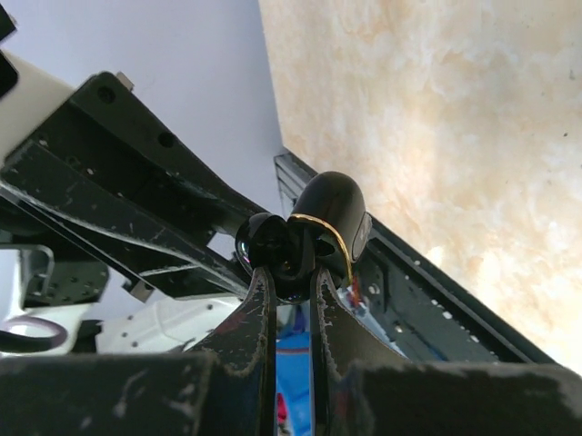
Of pixel (317, 91) and pixel (65, 364), which lies nearer to the camera?
pixel (65, 364)
In this photo, does pixel (491, 86) lie less than 10 cm from the point the shot was taken from? (Y/N)
N
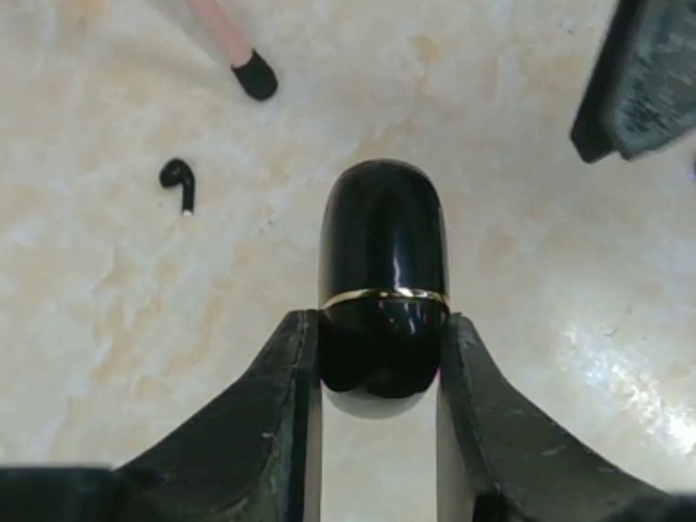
Of pixel (560, 174) and pixel (421, 370), which lies nearer to the camera?
pixel (421, 370)
In this photo, does pixel (194, 463) lie less than 20 cm from the point the shot was taken from? (Y/N)
Y
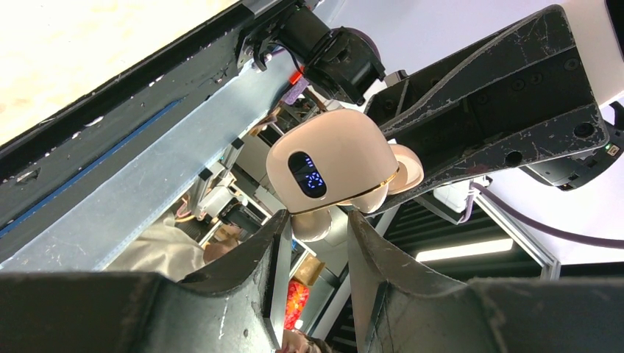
Of pixel (547, 63) and pixel (332, 43), which lies nearer to the camera?
pixel (547, 63)
In this photo, does pixel (421, 245) lie less than 640 cm from the point the shot was taken from? (Y/N)
Y
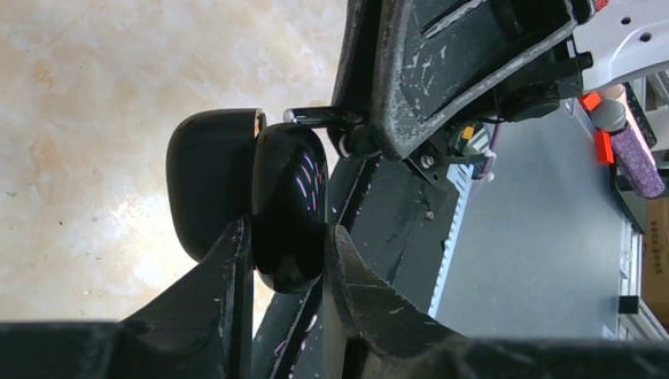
Of pixel (471, 165) and pixel (139, 51), which lies nearer to the camera?
pixel (139, 51)
In this photo, does pixel (78, 182) lie less than 12 cm from the point the shot was taken from? (Y/N)
N
